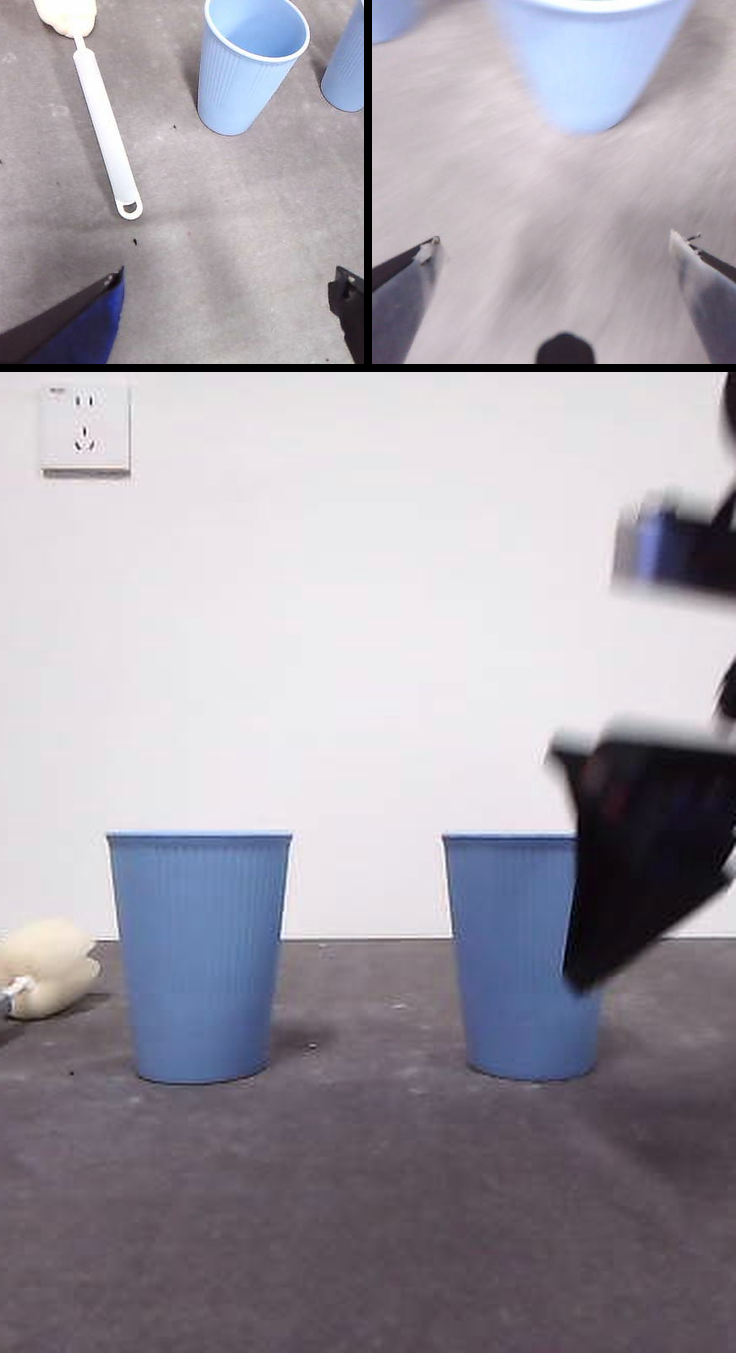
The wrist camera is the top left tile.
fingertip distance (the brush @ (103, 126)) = 23.1 cm
